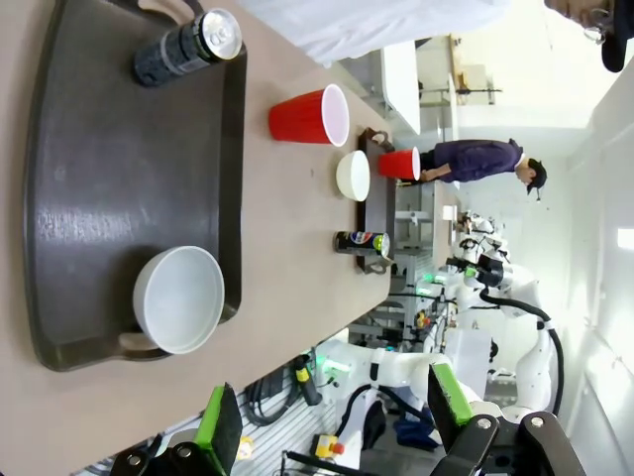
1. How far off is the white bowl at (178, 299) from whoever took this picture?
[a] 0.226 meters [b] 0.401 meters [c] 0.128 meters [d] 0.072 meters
b
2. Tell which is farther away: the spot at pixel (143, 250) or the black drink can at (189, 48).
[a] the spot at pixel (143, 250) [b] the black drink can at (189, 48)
a
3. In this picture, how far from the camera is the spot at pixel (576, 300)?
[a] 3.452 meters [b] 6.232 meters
a
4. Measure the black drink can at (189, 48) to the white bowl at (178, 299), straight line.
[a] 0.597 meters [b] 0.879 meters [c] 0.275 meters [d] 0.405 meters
c
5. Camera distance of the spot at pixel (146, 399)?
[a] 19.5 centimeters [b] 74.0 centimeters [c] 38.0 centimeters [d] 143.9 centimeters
c
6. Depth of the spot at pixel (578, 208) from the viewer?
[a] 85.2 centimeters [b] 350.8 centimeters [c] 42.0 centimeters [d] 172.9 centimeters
b
